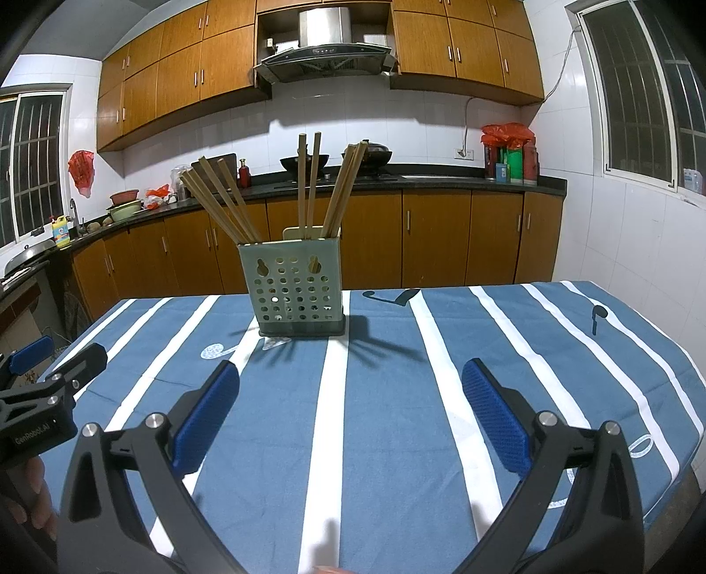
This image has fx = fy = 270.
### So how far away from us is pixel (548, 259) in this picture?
About 1578 millimetres.

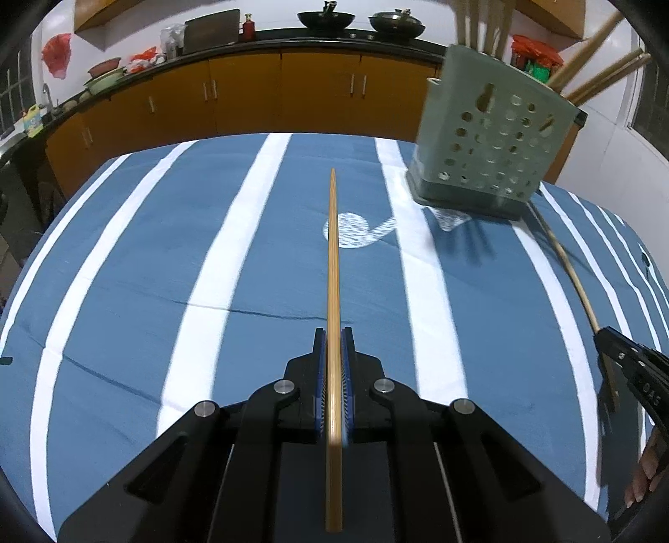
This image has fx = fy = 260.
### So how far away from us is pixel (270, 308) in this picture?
About 145 millimetres.

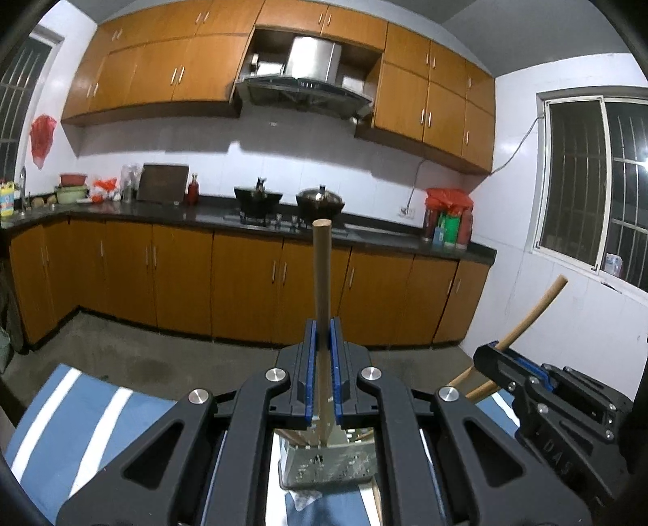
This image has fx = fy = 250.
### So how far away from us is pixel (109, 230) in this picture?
About 1104 millimetres.

